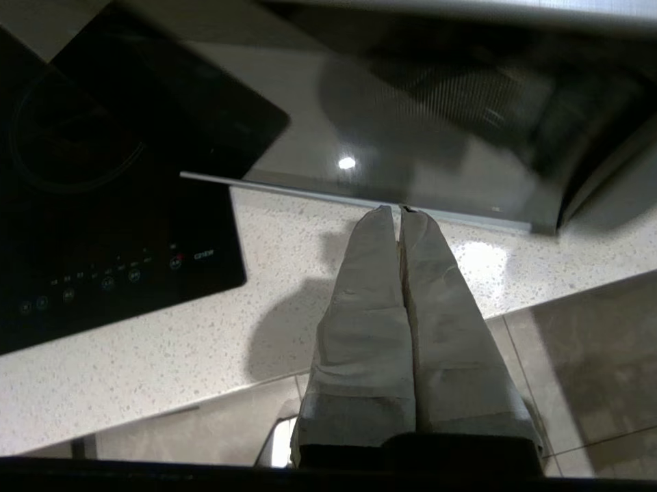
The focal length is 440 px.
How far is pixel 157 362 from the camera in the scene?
433 mm

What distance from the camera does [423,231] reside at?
0.372 ft

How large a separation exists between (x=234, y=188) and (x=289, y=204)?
0.203 feet

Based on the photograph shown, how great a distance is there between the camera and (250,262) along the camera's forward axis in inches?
17.39

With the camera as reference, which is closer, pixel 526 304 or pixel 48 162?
pixel 526 304

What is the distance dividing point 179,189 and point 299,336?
0.20 metres

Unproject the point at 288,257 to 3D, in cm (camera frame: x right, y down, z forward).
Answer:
(-3.9, 1.1, 43.7)

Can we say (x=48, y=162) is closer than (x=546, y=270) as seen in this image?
No

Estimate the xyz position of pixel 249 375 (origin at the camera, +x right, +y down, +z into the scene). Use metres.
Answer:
(-0.074, 0.120, 0.415)

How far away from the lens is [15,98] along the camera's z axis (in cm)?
54.0

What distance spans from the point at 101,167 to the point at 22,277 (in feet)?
0.46

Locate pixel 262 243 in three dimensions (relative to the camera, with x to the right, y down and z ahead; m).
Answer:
(-0.066, -0.002, 0.444)

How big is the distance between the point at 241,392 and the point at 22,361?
0.23m

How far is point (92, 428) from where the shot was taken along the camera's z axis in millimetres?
428

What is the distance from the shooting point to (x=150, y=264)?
1.495 ft

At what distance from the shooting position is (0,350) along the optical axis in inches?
18.22

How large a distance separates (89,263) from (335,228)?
0.843 ft

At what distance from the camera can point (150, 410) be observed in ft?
1.39

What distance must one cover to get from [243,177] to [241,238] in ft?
0.20

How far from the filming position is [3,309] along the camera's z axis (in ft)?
1.55
